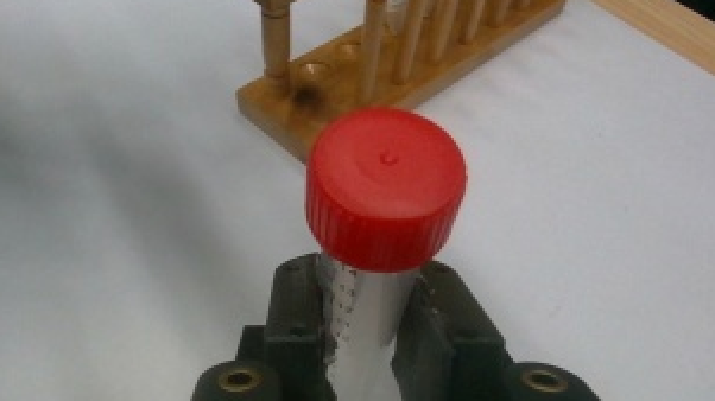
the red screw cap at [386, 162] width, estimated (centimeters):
1.6
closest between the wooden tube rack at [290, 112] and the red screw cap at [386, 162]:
red screw cap
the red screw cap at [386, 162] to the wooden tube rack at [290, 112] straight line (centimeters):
23.9
